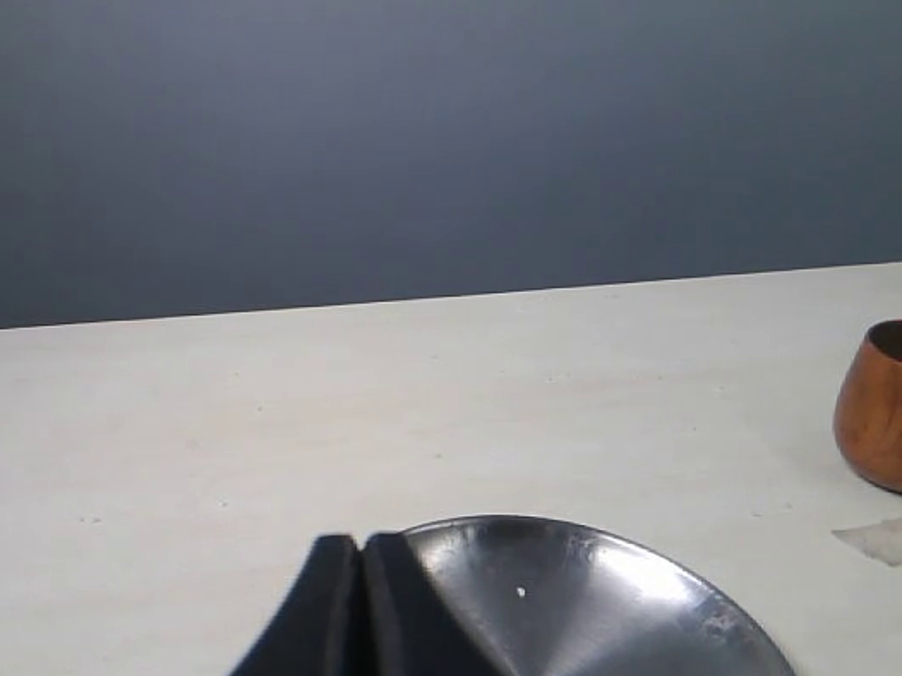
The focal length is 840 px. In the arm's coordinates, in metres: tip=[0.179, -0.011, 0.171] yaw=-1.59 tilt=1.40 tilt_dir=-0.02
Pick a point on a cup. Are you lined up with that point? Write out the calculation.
Cup: at (871, 404)
Spot straight below the gripper: below the image
Offset right in the image ≈ 0.277 m
Offset up in the image ≈ 0.292 m
Image right, in the arm's axes = (cos(yaw), sin(yaw)) = (cos(-1.59), sin(-1.59)) = (-0.019, -1.000)
Image up, in the arm's axes = (-sin(yaw), cos(yaw)) = (1.000, -0.019)
Move = offset right * image right + offset up * image up = 0.277 * (-0.019, -1.000) + 0.292 * (1.000, -0.019) = (0.287, -0.283) m
Goal = tip + move = (0.179, -0.011) + (0.287, -0.283) = (0.466, -0.294) m
Distance to move = sqrt(0.287^2 + (-0.283)^2) = 0.403 m
Lined up (within 0.02 m)? 0.403 >= 0.02, so no
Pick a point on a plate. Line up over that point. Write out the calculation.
Plate: at (628, 671)
Spot straight below the gripper: below the image
Offset right in the image ≈ 0.116 m
Offset up in the image ≈ 0.150 m
Image right, in the arm's axes = (cos(yaw), sin(yaw)) = (cos(-1.59), sin(-1.59)) = (-0.019, -1.000)
Image up, in the arm's axes = (-sin(yaw), cos(yaw)) = (1.000, -0.019)
Move = offset right * image right + offset up * image up = 0.116 * (-0.019, -1.000) + 0.150 * (1.000, -0.019) = (0.148, -0.119) m
Goal = tip + move = (0.179, -0.011) + (0.148, -0.119) = (0.327, -0.130) m
Distance to move = sqrt(0.148^2 + (-0.119)^2) = 0.190 m
Already lined up (within 0.02 m)? 0.190 >= 0.02, so no
